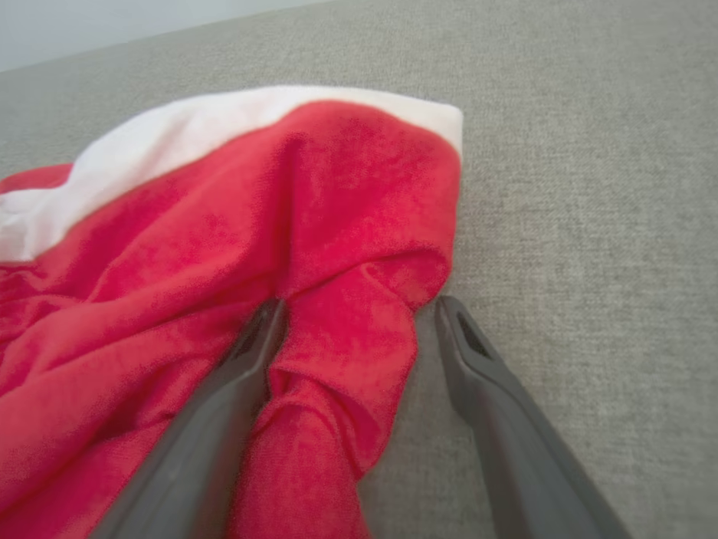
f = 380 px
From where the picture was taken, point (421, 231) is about 98 mm away.
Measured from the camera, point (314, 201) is 97 mm away.
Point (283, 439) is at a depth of 79 mm.
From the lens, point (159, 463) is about 62 mm away.
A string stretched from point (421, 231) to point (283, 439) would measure 60 mm.
